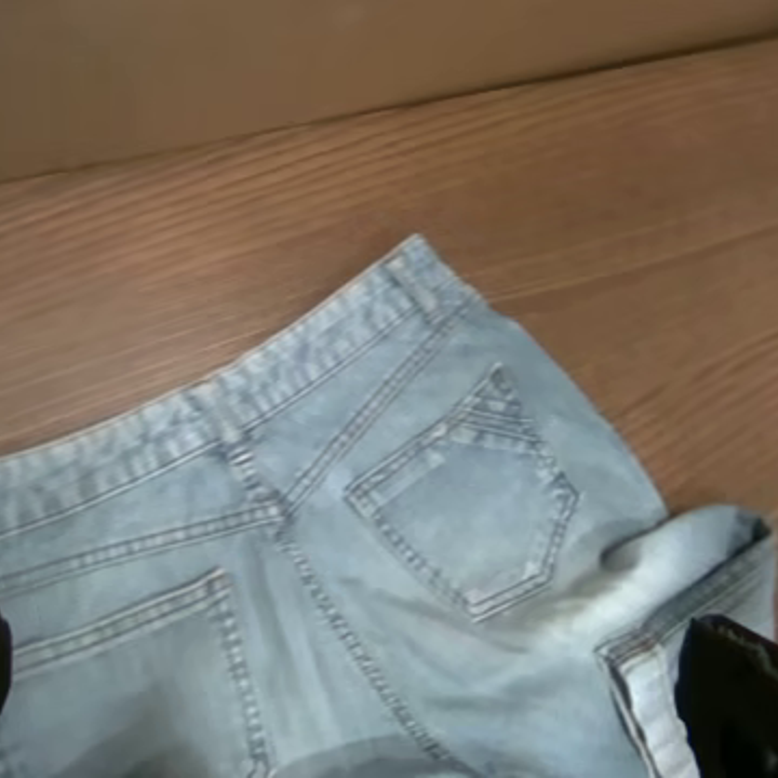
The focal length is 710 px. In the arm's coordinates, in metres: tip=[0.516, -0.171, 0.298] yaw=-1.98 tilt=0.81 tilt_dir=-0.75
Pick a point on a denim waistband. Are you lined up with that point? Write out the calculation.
Denim waistband: pixel (98, 461)
Going straight down, the gripper lands at: (155, 611)
Gap right in the image ≈ -0.037 m
Gap up in the image ≈ 0.079 m
Image right, in the arm's axes = (cos(yaw), sin(yaw)) = (cos(-1.98), sin(-1.98)) = (-0.398, -0.917)
Image up, in the arm's axes = (-sin(yaw), cos(yaw)) = (0.917, -0.398)
Move = gap right × image right + gap up × image up = -0.037 × (-0.398, -0.917) + 0.079 × (0.917, -0.398) = (0.087, 0.002) m
New position = tip + move = (0.516, -0.171) + (0.087, 0.002) = (0.603, -0.169) m
Distance to move = √(0.087² + 0.002²) = 0.087 m
Lined up (within 0.02 m)? 0.087 ≥ 0.02, so no
